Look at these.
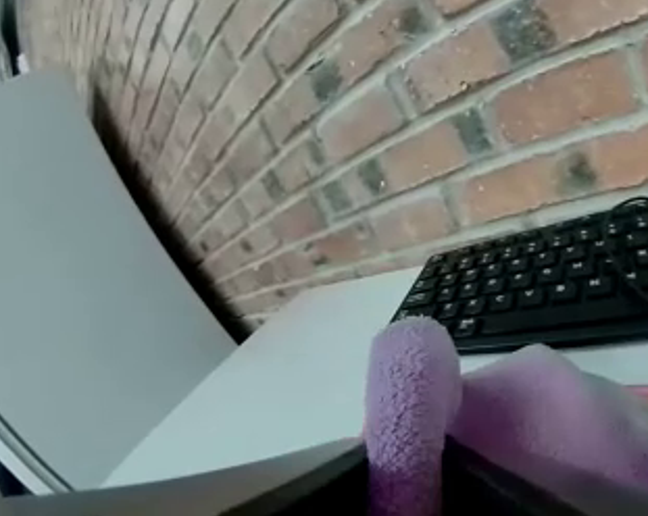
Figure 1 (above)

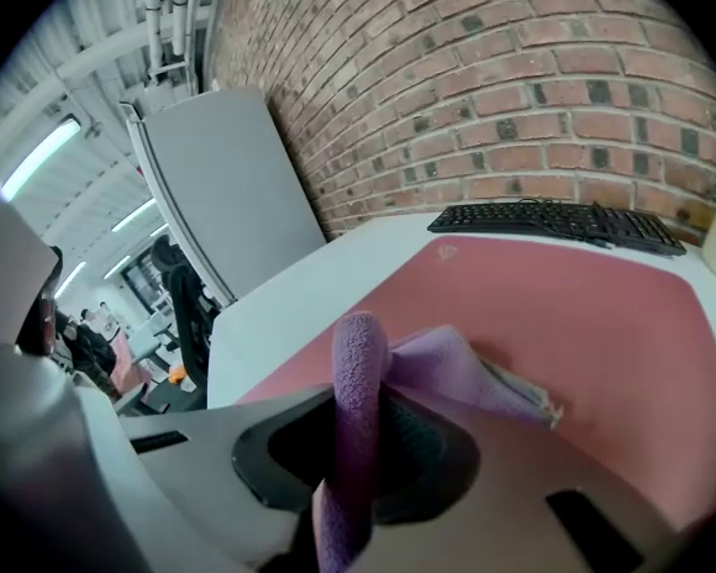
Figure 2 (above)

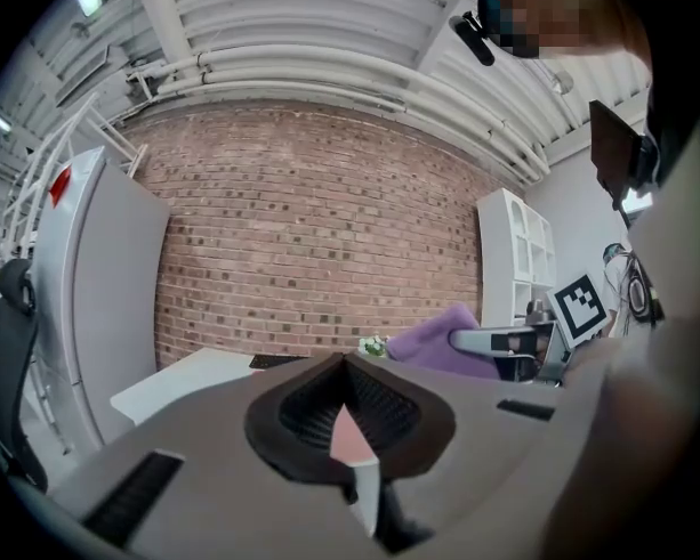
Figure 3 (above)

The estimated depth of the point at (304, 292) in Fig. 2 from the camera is 0.338 metres.
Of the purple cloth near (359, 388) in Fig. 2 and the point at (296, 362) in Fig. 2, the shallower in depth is the purple cloth near (359, 388) in Fig. 2.
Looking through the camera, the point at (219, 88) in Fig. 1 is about 0.427 metres away.
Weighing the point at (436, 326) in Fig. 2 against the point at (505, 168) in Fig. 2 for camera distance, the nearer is the point at (436, 326) in Fig. 2.
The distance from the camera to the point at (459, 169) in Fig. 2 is 0.362 metres.
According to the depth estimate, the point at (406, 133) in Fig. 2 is 0.394 metres from the camera.
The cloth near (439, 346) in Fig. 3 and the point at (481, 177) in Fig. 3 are 1.976 metres apart.
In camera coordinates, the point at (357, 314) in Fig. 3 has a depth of 0.951 metres.
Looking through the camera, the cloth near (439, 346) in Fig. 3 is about 0.205 metres away.
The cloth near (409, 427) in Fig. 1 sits 0.081 metres from the camera.
